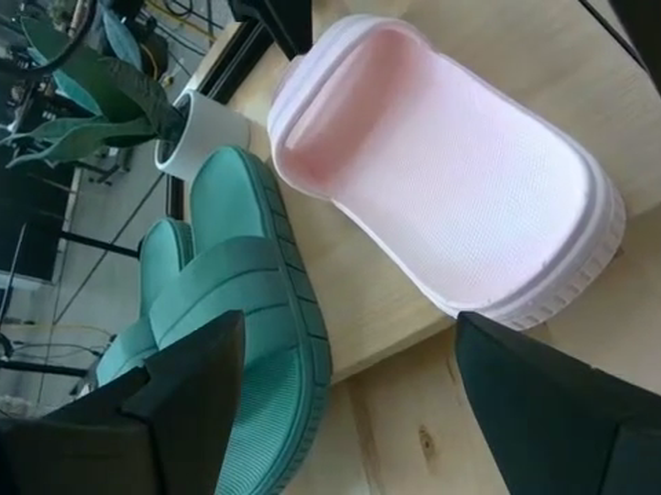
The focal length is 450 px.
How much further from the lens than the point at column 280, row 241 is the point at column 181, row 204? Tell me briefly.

Something like 345 mm.

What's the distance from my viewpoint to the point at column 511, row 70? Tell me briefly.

Somewhere near 228 mm.

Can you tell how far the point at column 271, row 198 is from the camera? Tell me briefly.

About 328 mm from the camera.

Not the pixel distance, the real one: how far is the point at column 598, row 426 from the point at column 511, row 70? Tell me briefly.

Roughly 208 mm in a straight line.

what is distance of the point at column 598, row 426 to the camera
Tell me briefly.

Depth: 62 mm.

